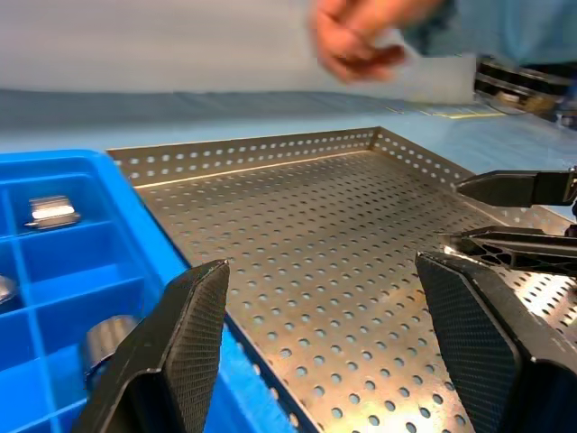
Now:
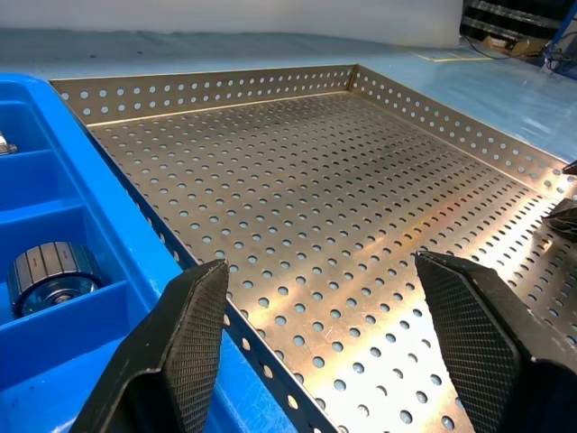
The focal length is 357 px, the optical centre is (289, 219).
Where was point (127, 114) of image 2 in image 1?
[170, 176]
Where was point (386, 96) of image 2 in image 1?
[403, 155]
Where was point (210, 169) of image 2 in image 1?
[244, 230]
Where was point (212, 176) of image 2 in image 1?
[246, 237]
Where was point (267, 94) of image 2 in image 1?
[295, 155]
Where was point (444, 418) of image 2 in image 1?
out of view
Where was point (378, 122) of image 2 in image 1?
[397, 182]
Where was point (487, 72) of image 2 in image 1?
[501, 129]
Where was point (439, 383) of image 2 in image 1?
out of view
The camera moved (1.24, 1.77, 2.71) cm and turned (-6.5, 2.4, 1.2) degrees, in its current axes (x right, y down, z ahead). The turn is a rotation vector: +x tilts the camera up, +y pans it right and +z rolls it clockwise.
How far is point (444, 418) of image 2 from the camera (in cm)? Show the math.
Match in image 1: out of view, so can't triangulate
Depth by eye: about 18.4 cm
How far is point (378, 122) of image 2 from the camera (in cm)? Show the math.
Match in image 1: (397, 182)
Lens distortion: small
With the camera's turn undone = (397, 182) rotated by (6.5, -2.4, -1.2) degrees = (381, 139)
Shift in y = 139 - 122 = 17 px
Pixels from centre = 139 - 219 = -80 px
Depth = (focal length * move down - pixels from centre * move ahead) / shift = (357 * 1.77 - (-80) * 2.71) / 17 = (631.89 - (-216.8)) / 17 = 848.69 / 17 = 49.9 cm
